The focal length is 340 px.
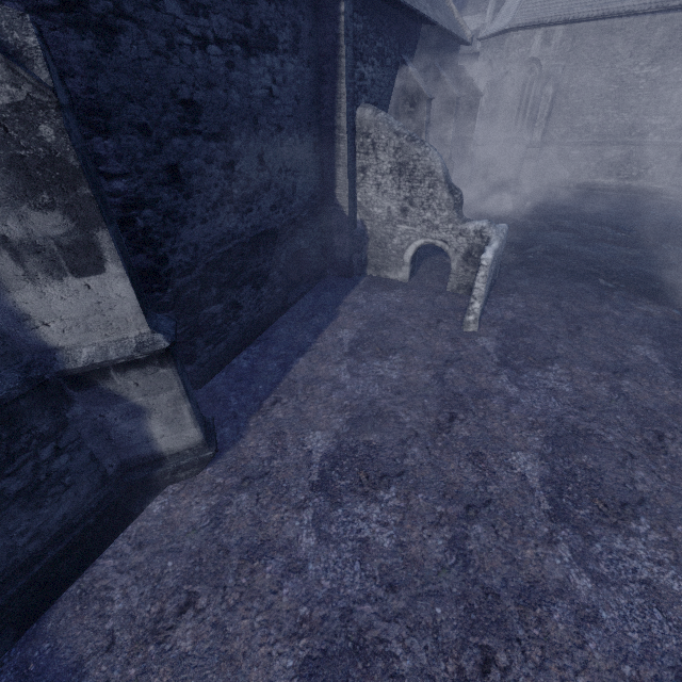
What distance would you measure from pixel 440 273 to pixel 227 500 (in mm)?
9216

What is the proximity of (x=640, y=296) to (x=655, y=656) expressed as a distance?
9.11m

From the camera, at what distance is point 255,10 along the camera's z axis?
6.18 metres

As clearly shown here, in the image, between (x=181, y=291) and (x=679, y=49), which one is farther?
(x=679, y=49)

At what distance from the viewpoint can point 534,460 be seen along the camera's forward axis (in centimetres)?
539

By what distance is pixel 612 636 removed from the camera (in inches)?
142

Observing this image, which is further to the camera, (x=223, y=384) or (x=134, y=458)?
(x=223, y=384)

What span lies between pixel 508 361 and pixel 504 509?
354cm

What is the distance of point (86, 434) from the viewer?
4340mm

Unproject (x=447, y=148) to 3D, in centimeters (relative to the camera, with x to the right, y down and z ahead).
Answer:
(476, -864, 1531)

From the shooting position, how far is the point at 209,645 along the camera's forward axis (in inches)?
145

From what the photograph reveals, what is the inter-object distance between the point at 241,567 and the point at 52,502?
242 cm

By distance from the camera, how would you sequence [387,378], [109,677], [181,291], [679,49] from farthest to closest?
[679,49] > [387,378] > [181,291] > [109,677]

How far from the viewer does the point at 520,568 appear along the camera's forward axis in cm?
417

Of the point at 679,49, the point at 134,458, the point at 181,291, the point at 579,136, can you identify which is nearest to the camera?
the point at 134,458

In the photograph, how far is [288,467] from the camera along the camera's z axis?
5461 mm

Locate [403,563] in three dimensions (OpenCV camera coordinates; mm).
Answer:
(780, 2779, 4266)

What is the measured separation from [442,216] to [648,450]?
6.71m

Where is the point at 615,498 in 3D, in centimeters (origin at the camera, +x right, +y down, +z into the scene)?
(390, 223, 484)

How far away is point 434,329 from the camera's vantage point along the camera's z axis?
8.55 m

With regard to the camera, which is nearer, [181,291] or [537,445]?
[537,445]

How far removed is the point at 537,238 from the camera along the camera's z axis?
13695 millimetres

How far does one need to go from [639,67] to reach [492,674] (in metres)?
24.7
